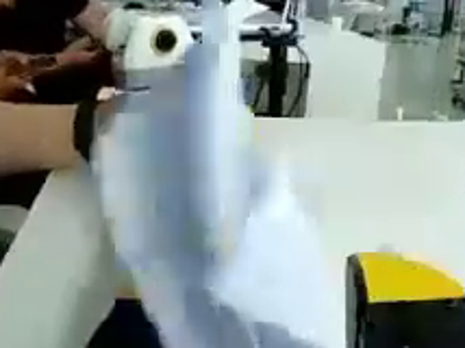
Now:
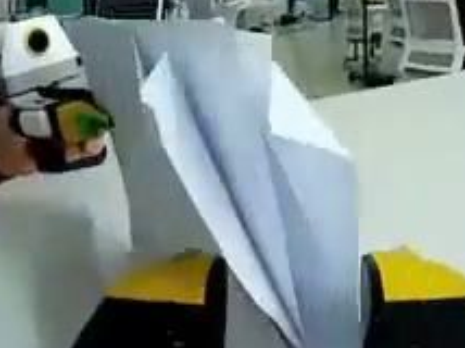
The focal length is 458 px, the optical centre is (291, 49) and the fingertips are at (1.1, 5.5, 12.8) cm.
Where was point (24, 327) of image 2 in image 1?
[65, 318]
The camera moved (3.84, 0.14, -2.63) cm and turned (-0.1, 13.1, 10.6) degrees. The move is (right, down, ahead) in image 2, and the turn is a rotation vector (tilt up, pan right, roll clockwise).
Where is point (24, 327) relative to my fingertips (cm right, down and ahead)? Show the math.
In image 1: (65, 318)
Lens distortion: too large to triangulate
Depth ≈ 23.9 cm
Right of the camera ≈ -18.9 cm
Down from the camera ≈ 19.7 cm
Offset = (right, down, depth) - fingertips = (-18.9, 19.7, 23.9) - (1.1, 5.5, 12.8) = (-20.0, 14.2, 11.1) cm
Between the fingers? no
